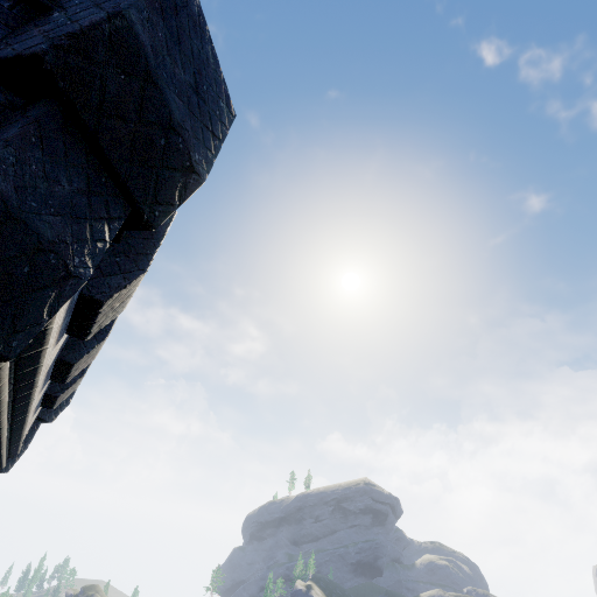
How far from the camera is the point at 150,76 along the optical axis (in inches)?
106

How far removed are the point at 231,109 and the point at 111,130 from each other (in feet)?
5.66

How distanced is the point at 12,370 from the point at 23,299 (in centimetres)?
161

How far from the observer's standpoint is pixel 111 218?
9.08 feet

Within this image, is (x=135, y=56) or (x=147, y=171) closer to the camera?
(x=135, y=56)

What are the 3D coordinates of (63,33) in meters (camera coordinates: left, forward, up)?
(1.39, 2.21, 1.56)

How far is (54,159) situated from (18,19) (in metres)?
1.15

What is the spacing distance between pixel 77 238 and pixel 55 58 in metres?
1.03

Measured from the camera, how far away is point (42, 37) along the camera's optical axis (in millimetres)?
2233

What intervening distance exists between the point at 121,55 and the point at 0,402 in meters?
3.20

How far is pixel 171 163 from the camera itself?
3.07 meters

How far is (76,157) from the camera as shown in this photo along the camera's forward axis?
2.45 metres

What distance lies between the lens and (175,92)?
2940 mm

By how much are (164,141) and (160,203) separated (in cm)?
48

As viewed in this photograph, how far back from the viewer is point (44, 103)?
2.27 meters

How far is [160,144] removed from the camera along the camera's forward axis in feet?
9.59

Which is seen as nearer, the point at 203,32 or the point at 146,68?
the point at 146,68

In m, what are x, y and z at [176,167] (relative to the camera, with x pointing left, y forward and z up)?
(1.02, 3.12, 1.10)

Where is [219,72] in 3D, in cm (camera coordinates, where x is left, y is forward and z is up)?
(78, 367, 223)

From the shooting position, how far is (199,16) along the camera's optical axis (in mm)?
3281

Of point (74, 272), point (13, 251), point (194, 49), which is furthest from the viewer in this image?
point (194, 49)

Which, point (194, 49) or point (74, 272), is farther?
point (194, 49)

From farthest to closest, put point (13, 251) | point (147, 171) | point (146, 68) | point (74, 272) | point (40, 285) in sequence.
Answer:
point (147, 171) → point (146, 68) → point (74, 272) → point (40, 285) → point (13, 251)
